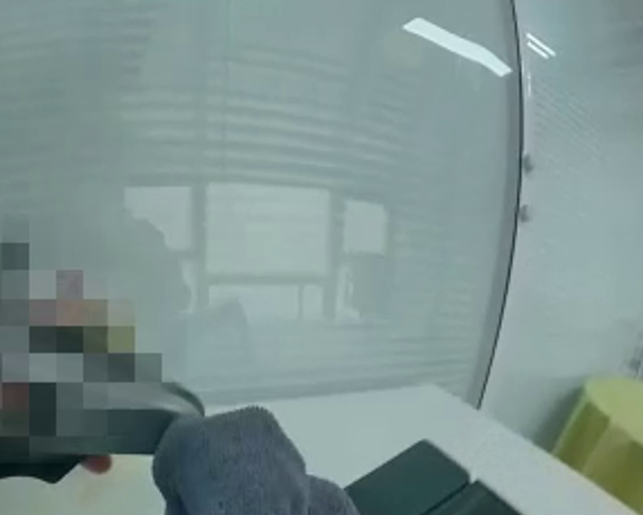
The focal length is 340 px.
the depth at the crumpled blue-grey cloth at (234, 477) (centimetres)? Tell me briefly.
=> Looks like 8.1 cm.
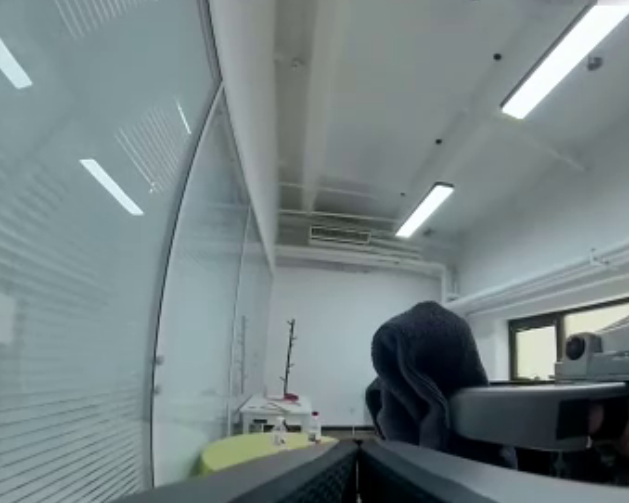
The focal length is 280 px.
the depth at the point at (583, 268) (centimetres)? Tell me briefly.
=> Looks like 177.7 cm.
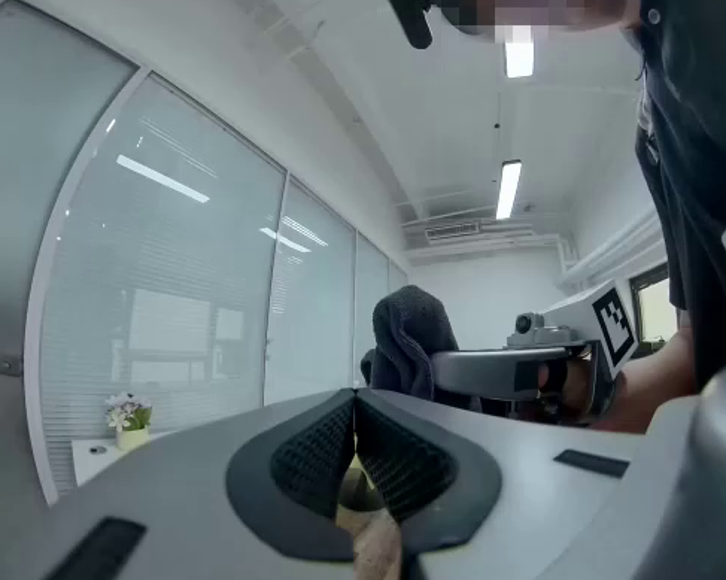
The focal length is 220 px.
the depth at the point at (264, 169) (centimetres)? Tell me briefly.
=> Looks like 128.3 cm.
